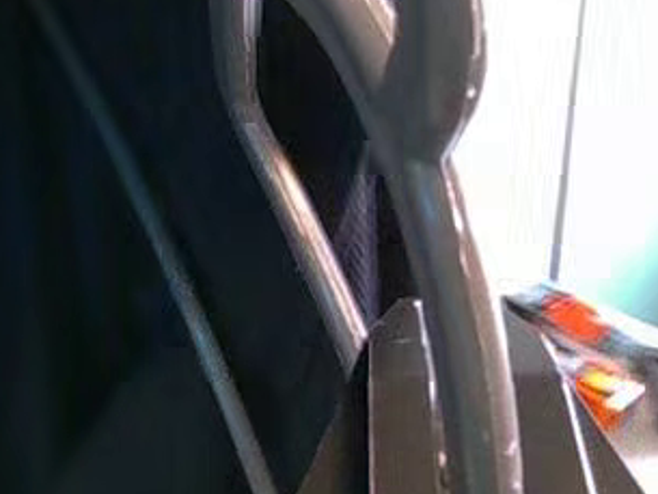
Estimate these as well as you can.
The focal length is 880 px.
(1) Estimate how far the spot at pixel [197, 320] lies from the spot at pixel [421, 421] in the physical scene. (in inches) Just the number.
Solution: 2.8
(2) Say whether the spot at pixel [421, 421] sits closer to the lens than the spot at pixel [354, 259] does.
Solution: yes
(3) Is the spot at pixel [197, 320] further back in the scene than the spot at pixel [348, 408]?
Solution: yes
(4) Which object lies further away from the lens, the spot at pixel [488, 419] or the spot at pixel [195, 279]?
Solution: spot at pixel [195, 279]
